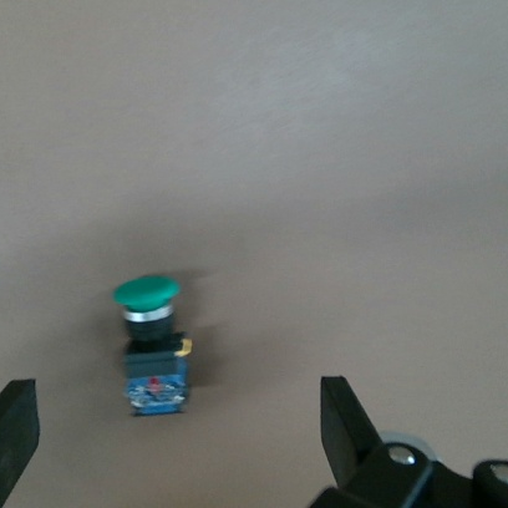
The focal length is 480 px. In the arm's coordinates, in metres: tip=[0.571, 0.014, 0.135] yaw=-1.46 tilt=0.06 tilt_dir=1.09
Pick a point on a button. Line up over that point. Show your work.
Button: at (153, 346)
Where the gripper would land: (203, 286)
Offset right in the picture ≈ -0.029 m
Offset up in the picture ≈ -0.032 m
Picture right, in the arm's axes = (cos(yaw), sin(yaw)) = (cos(-1.46), sin(-1.46)) = (0.111, -0.994)
Picture up, in the arm's axes = (-sin(yaw), cos(yaw)) = (0.994, 0.111)
Move = offset right · picture right + offset up · picture up = -0.029 · (0.111, -0.994) + (-0.032) · (0.994, 0.111) = (-0.035, 0.025) m
Target = tip + move = (0.571, 0.014) + (-0.035, 0.025) = (0.536, 0.039) m
Distance to move = √((-0.035)² + 0.025²) = 0.043 m
Lined up before moving (within 0.02 m)? 0.043 ≥ 0.02, so no
